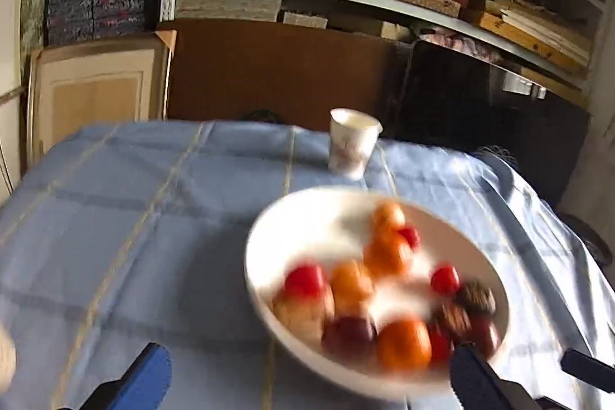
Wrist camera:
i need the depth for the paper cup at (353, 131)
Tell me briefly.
Maybe 17 inches.
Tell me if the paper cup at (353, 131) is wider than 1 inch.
Yes
